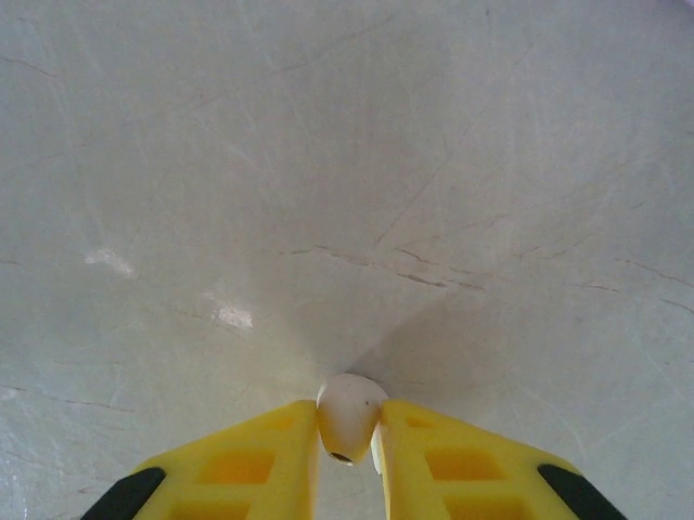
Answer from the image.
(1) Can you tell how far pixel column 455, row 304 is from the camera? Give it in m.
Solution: I'd estimate 0.090 metres.
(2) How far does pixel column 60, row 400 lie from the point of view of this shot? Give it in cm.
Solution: Pixel column 60, row 400 sits about 10.4 centimetres away.
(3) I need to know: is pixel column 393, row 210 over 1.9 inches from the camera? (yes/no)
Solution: yes
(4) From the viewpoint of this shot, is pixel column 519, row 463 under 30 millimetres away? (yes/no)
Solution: no
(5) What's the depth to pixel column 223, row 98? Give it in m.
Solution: 0.076 metres, roughly.
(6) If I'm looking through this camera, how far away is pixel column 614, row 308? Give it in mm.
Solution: I'd estimate 89 millimetres.
